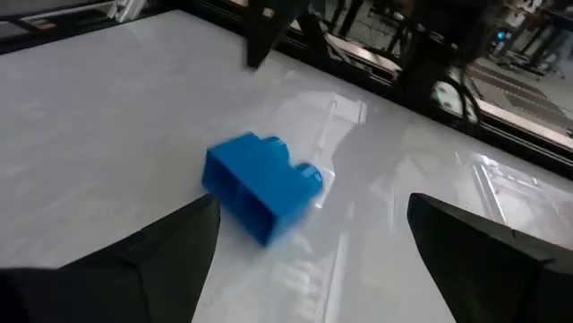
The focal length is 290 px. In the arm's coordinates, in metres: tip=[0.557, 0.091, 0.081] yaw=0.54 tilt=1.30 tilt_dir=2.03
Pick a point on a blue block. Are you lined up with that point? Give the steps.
Blue block: pixel (263, 188)
Where the gripper would land if lowered vertically: (261, 309)
Gap right in the picture: about -0.011 m
Gap up in the picture: about 0.053 m
Picture right, in the arm's axes = (cos(yaw), sin(yaw)) = (cos(0.54), sin(0.54)) = (0.858, 0.514)
Picture up, in the arm's axes = (-sin(yaw), cos(yaw)) = (-0.514, 0.858)
Move = gap right * picture right + gap up * picture up = -0.011 * (0.858, 0.514) + 0.053 * (-0.514, 0.858) = (-0.037, 0.040) m
New position = tip + move = (0.557, 0.091) + (-0.037, 0.040) = (0.520, 0.131) m
Distance to move = sqrt((-0.037)^2 + 0.040^2) = 0.054 m
Lined up (within 0.02 m)? 0.054 >= 0.02, so no
